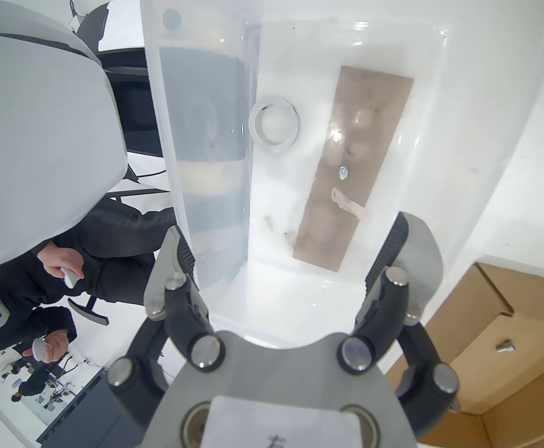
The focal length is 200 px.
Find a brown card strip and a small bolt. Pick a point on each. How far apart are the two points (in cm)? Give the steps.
Brown card strip: pixel (369, 103), depth ≈ 17.3 cm
Small bolt: pixel (342, 172), depth ≈ 20.5 cm
Offset across the image ≈ 5.4 cm
Depth offset = 20.5 − 17.3 = 3.2 cm
Total distance = √(offset across the image² + depth offset²) = √(5.4² + 3.2²) = 6.3 cm
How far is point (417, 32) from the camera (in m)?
0.14
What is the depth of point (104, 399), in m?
3.19
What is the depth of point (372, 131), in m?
0.18
